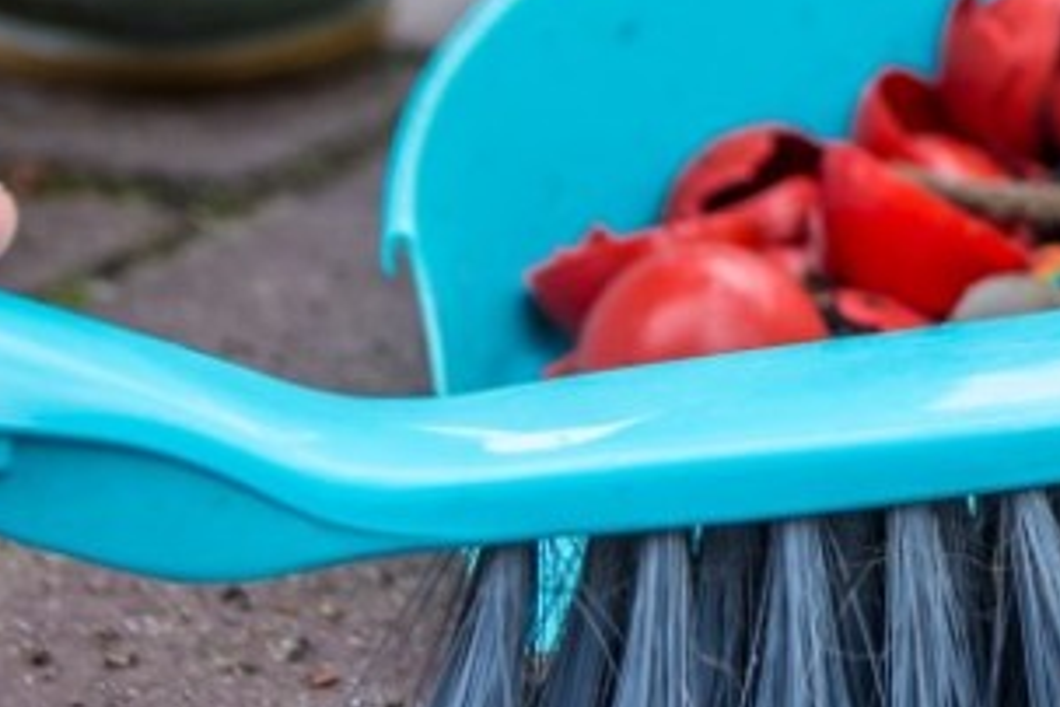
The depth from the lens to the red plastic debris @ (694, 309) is 515 millimeters.
